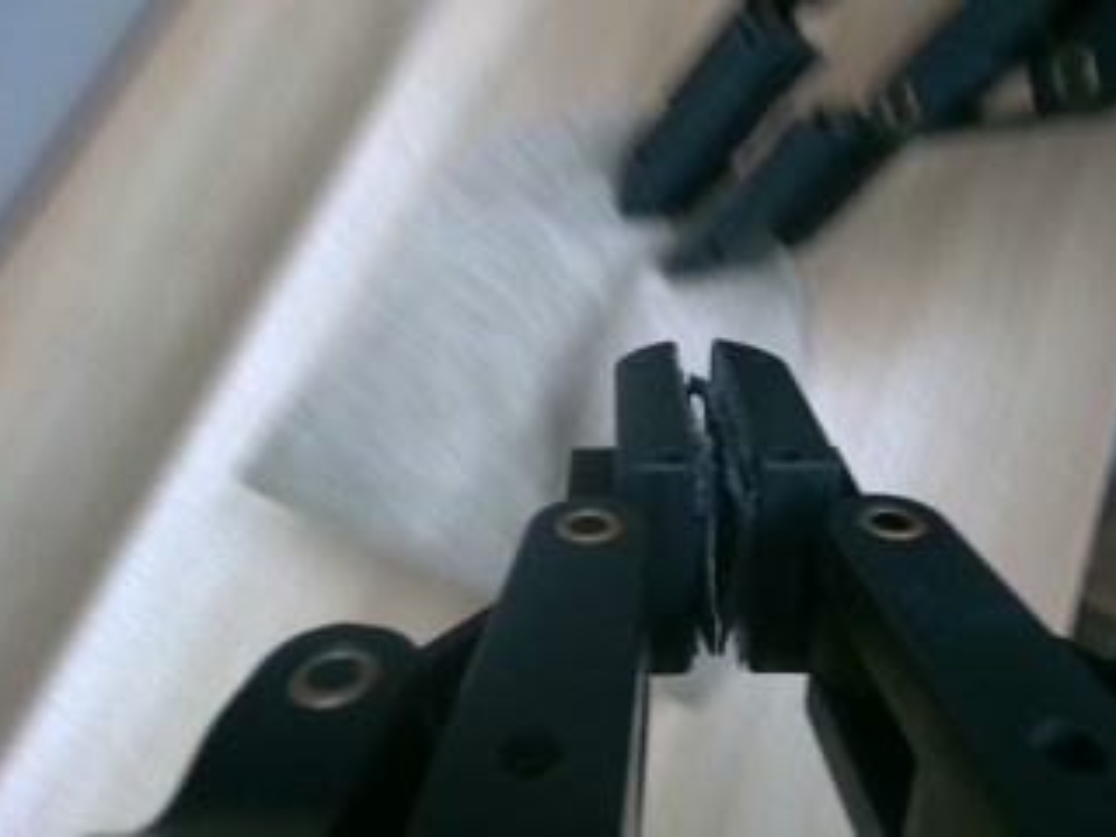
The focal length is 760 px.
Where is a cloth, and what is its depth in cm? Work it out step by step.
Position in the image: (448, 402)
Edge pixels: (360, 539), (666, 224)
Span in the image = sqrt((666 - 360)^2 + (539 - 224)^2) = 439 px
Physical span ≈ 8.1 cm
Distance from the camera = focal length * physical span / span in the image = 760 * 8.1 / 439 = 14.0 cm
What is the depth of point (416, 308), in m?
0.142
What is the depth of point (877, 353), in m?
0.159
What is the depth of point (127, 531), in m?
0.129
